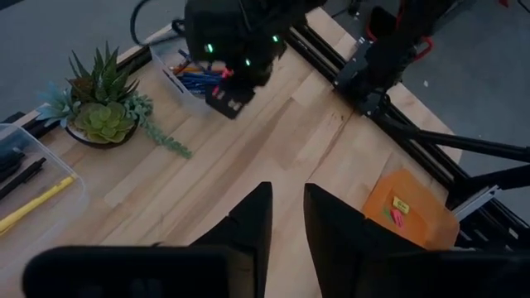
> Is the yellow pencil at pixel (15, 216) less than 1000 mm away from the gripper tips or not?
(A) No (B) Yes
(B) Yes
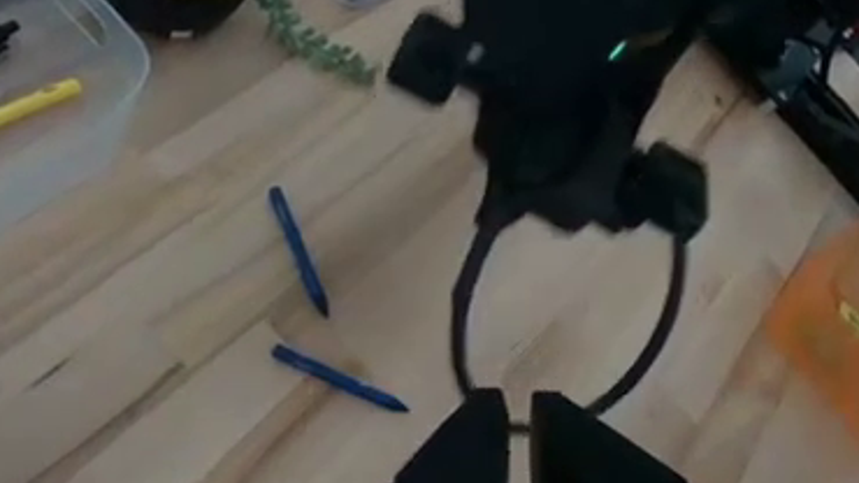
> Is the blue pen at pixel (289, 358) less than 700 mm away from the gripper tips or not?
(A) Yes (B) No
(A) Yes
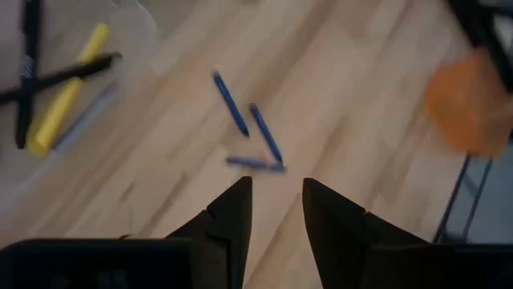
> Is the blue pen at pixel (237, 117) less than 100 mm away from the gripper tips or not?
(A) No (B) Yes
(A) No
